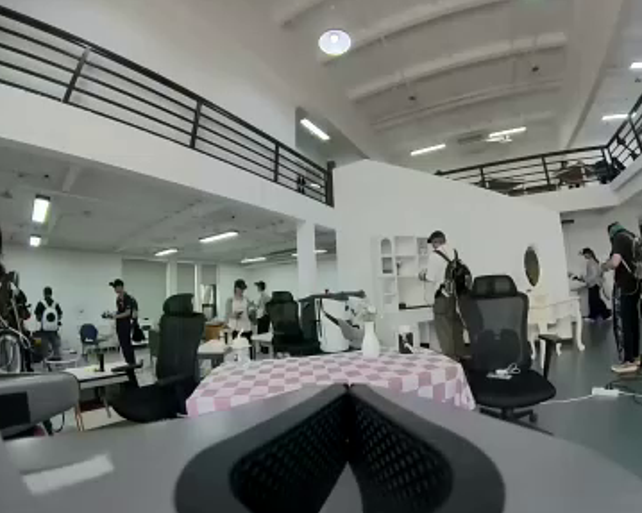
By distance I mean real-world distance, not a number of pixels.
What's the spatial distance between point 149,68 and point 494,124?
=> about 6.86m
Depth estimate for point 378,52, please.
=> about 4.62m
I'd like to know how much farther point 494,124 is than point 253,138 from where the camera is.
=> about 1.50m
